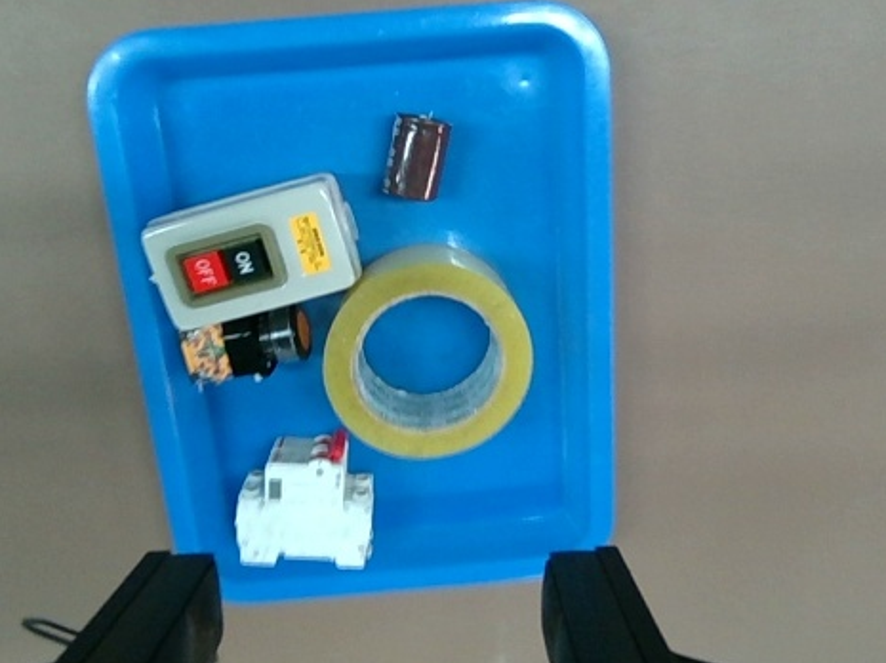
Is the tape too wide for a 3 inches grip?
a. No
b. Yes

b

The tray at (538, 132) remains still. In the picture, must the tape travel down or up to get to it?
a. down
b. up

b

